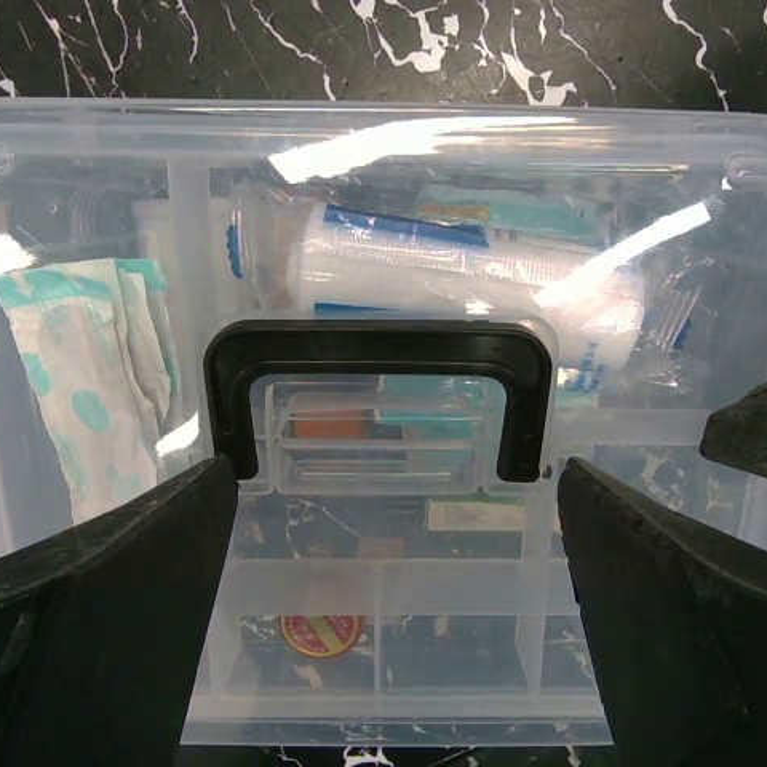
Question: If we cropped this photo down to only its right half, would the handle seen at (x=250, y=350) still be in it?
Options: yes | no
Answer: no

Question: In the camera image, which one lacks the other on its right side: the handle seen at (x=250, y=350) or the medicine kit seen at (x=400, y=307)?
Options: the handle | the medicine kit
Answer: the medicine kit

